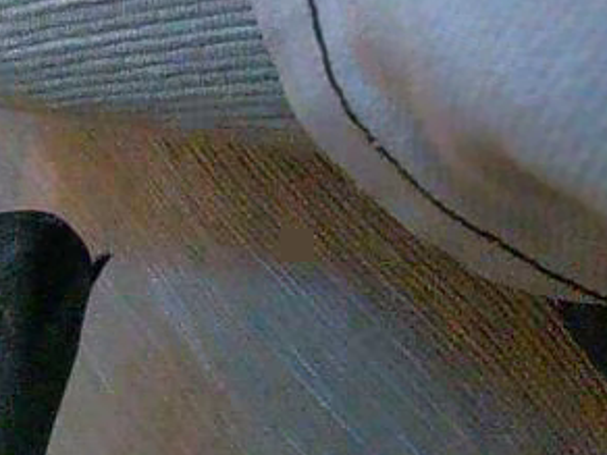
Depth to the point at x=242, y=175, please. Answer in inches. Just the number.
5.0
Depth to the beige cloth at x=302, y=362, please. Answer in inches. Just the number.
5.2
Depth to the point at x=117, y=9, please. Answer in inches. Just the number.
3.0
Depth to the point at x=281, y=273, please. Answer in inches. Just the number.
5.1
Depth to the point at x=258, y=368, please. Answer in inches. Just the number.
5.5
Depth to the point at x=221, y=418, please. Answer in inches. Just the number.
5.8
